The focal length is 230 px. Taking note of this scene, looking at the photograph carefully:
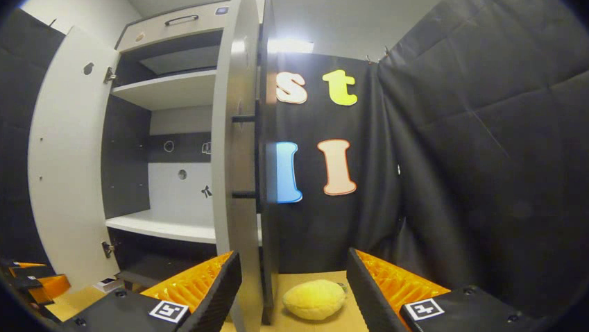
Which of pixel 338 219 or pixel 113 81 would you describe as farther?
pixel 338 219

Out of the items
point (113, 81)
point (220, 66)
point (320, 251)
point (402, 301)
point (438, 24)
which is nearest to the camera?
point (402, 301)

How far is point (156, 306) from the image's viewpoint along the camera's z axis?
0.063 meters

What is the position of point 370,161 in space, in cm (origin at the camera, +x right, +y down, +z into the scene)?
(38.4, -2.4, 107.7)

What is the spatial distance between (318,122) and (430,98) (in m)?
0.556

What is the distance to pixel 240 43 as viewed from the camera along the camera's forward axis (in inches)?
11.21

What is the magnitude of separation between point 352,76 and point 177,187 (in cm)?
113.8

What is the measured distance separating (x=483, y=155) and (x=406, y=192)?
492 mm

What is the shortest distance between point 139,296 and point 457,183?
916mm

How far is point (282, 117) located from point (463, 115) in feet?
2.613

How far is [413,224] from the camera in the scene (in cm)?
92.7

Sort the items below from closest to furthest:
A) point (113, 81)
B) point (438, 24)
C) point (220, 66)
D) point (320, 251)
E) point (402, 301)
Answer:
point (402, 301)
point (220, 66)
point (113, 81)
point (438, 24)
point (320, 251)

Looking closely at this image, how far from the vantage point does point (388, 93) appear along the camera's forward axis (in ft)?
3.674

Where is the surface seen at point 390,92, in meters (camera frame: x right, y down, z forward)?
(0.541, -0.460, 1.092)

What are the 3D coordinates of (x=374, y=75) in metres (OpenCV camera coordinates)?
(0.490, -0.623, 1.186)

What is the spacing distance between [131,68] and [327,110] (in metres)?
0.948

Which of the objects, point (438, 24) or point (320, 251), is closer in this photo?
point (438, 24)

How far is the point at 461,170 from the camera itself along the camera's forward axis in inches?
25.61

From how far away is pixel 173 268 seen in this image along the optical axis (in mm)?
594

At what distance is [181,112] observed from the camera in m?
0.794

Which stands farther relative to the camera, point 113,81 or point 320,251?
point 320,251

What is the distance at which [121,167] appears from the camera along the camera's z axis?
1.995 feet

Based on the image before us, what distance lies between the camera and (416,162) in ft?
2.999
